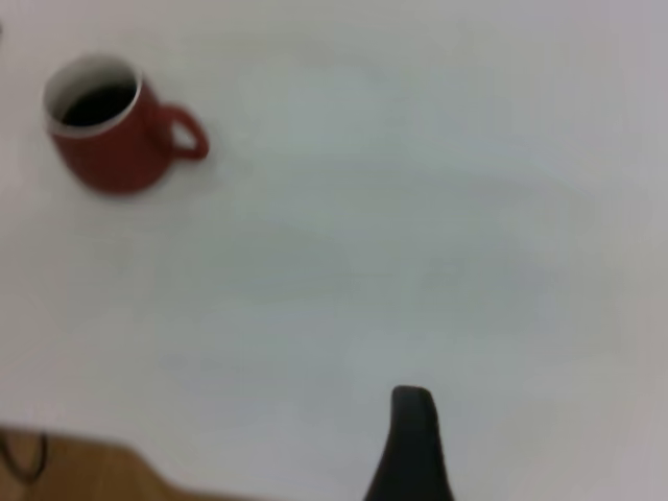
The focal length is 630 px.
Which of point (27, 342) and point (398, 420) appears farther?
point (27, 342)

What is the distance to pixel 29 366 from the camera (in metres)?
0.51

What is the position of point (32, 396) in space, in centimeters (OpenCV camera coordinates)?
(-22.8, 10.8, 49.5)

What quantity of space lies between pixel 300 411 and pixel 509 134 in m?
0.33

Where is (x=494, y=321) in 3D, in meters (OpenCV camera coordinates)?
(0.135, 0.054, 0.520)

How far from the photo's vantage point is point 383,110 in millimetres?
620

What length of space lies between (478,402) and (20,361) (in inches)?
14.20

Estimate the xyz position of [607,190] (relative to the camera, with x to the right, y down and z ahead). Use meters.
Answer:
(0.252, -0.059, 0.577)

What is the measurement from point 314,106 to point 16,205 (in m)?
0.29

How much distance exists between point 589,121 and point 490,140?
99 millimetres

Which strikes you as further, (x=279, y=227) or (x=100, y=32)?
(x=100, y=32)

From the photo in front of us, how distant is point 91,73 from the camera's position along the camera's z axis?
53.6 cm

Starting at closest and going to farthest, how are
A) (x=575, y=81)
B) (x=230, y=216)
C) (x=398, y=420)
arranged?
(x=398, y=420)
(x=230, y=216)
(x=575, y=81)

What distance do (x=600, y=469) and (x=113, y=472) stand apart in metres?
0.36

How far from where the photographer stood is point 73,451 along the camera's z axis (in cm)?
47.7

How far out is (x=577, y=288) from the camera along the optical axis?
0.53m

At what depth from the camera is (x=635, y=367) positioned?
0.50 meters

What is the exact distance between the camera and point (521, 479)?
46.5 cm

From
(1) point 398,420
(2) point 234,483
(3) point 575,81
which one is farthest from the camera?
(3) point 575,81

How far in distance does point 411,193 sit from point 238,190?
6.22 inches

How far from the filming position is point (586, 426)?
0.48m

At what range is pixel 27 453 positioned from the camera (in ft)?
1.56

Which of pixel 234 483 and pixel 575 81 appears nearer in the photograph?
pixel 234 483
